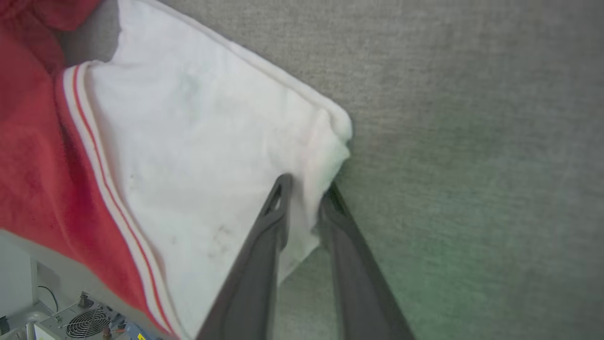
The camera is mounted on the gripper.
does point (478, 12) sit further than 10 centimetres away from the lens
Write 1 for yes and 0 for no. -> 0
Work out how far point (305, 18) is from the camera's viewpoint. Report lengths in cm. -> approximately 8.4 centimetres
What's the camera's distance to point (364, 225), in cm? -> approximately 8.9 centimetres
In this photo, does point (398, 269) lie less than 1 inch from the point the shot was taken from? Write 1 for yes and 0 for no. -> 0
